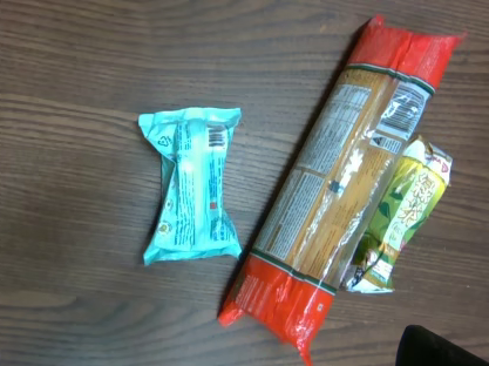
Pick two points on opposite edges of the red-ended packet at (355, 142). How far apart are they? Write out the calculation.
Real span ≈ 26.6 cm
Endpoints: (271, 330), (405, 31)
Span in pixels = √((405 - 271)² + (330 - 31)²) = 328 px
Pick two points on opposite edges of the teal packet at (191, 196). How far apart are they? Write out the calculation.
Real span ≈ 12.4 cm
Endpoints: (189, 108), (194, 258)
Span in pixels = √((194 - 189)² + (258 - 108)²) = 150 px
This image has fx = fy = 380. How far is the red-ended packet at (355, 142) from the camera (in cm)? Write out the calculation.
Distance = focal length · real span / span in pixels = 380 · 26.6 / 328 = 30.8 cm
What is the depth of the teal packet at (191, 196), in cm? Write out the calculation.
Distance = focal length · real span / span in pixels = 380 · 12.4 / 150 = 31.4 cm
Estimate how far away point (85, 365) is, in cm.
32.7
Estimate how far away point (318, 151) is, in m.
0.32
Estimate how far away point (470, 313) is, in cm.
37.1
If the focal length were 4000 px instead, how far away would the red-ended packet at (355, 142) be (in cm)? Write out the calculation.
Distance = focal length · real span / span in pixels = 4000 · 26.6 / 328 = 324.4 cm
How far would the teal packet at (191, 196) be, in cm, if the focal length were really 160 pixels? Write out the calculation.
Distance = focal length · real span / span in pixels = 160 · 12.4 / 150 = 13.2 cm
